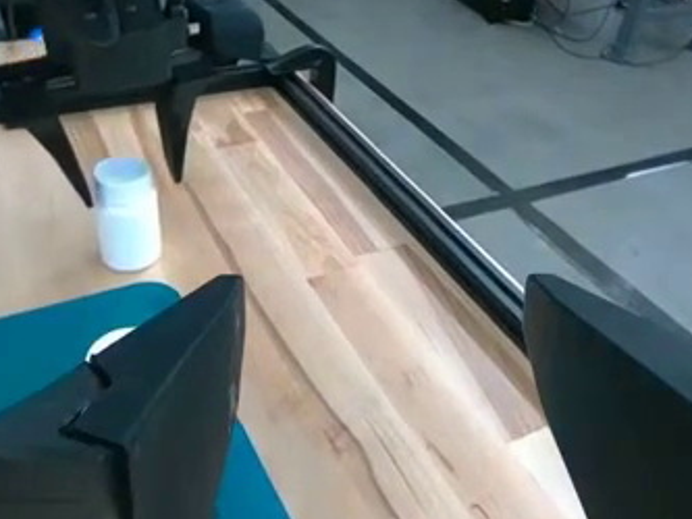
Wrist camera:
Estimate the distance from the fingertips to the white bottle at pixel (125, 185). [centimetres] 34.1
